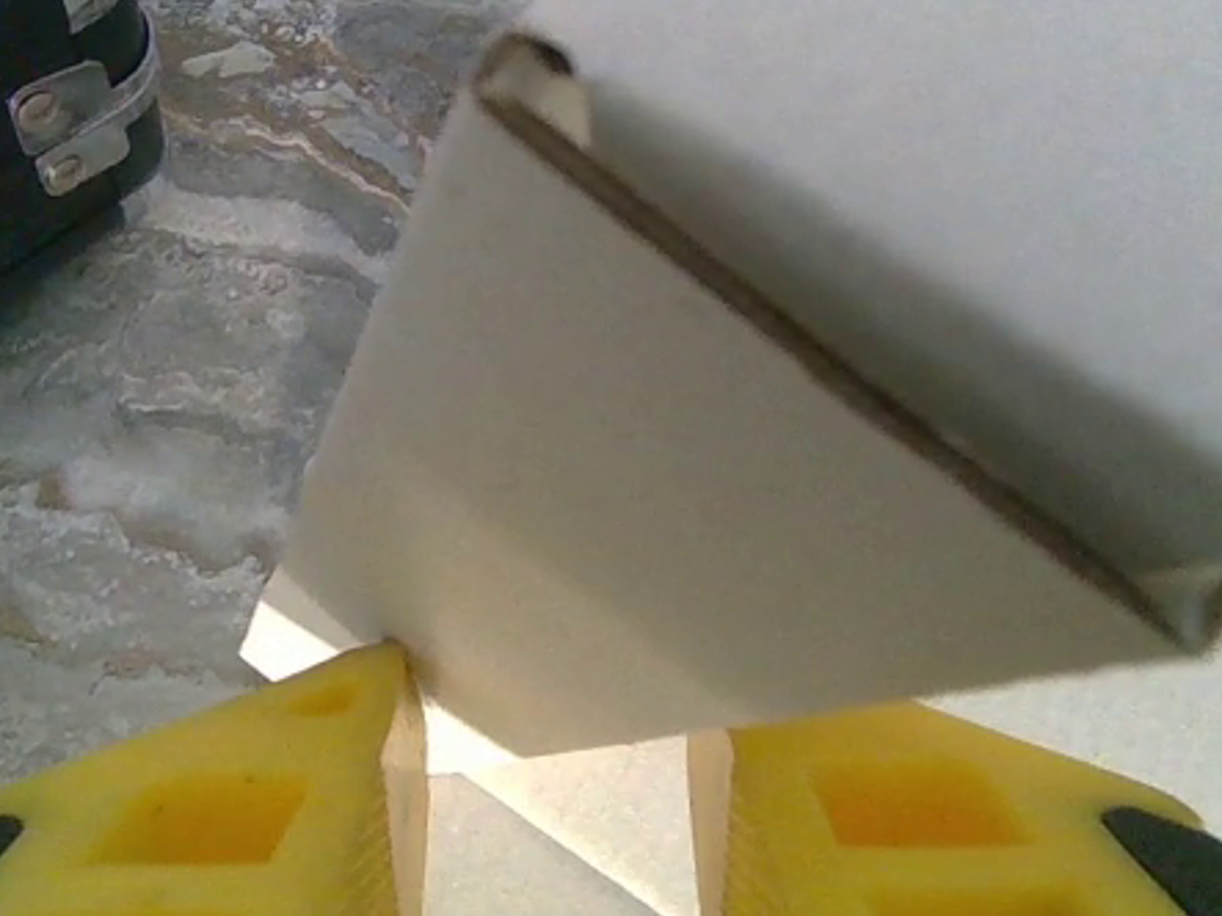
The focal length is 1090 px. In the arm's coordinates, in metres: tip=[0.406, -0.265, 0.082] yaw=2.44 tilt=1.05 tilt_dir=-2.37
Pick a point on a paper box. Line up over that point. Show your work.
Paper box: pixel (889, 313)
Going straight down, the gripper lands at: (552, 707)
Gap right in the image ~ 0.003 m
Gap up in the image ~ 0.000 m
Image right, in the arm's axes = (cos(yaw), sin(yaw)) = (cos(2.44), sin(2.44)) = (-0.764, 0.645)
Image up, in the arm's axes = (-sin(yaw), cos(yaw)) = (-0.645, -0.764)
Move = gap right * image right + gap up * image up = 0.003 * (-0.764, 0.645) + 0.000 * (-0.645, -0.764) = (-0.002, 0.002) m
New position = tip + move = (0.406, -0.265) + (-0.002, 0.002) = (0.404, -0.263) m
Length of the move = sqrt((-0.002)**2 + 0.002**2) = 0.003 m
Already lined up (within 0.02 m)? 0.003 < 0.02, so yes
